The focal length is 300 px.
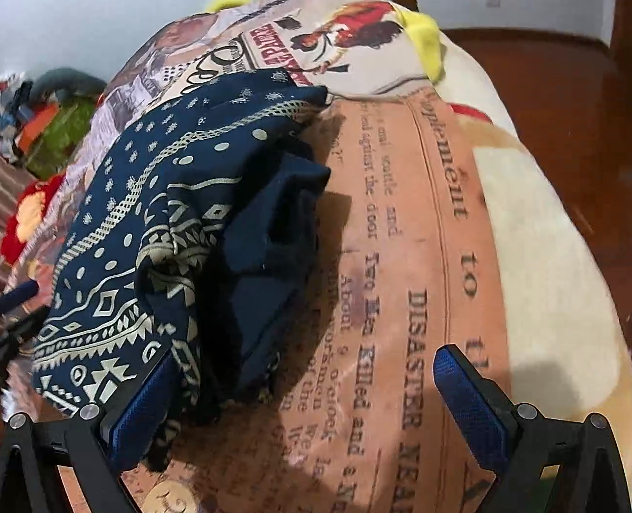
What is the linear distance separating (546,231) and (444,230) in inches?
2.96

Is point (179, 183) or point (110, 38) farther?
point (110, 38)

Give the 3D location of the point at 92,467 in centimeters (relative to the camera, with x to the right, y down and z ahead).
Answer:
(-4.8, 4.5, 3.9)

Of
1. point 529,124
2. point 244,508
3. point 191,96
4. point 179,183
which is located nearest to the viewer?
point 244,508

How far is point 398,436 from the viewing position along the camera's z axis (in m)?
0.111

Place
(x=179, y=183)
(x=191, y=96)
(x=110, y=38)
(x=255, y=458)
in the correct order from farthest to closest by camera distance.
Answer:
(x=110, y=38), (x=191, y=96), (x=179, y=183), (x=255, y=458)

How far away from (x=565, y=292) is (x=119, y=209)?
274mm

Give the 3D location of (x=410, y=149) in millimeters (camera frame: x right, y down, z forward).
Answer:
(62, -70, 181)

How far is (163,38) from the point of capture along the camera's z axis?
21.42 inches

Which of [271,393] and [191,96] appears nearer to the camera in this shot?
[271,393]

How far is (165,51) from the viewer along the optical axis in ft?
1.704

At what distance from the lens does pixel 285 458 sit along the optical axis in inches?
4.44

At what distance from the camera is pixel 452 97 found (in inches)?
11.87

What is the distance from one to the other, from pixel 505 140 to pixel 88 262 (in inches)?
11.93

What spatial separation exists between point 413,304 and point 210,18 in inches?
30.50

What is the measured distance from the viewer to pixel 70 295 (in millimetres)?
143

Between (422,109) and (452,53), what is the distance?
280 mm

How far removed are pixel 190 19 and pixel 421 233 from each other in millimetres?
811

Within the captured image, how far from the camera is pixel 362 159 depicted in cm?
18.9

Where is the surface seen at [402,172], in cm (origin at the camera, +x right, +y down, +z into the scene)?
(5.3, -5.1, 17.4)

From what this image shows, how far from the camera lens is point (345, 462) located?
0.350 feet

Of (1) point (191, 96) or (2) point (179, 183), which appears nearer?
(2) point (179, 183)

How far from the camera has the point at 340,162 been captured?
194 mm
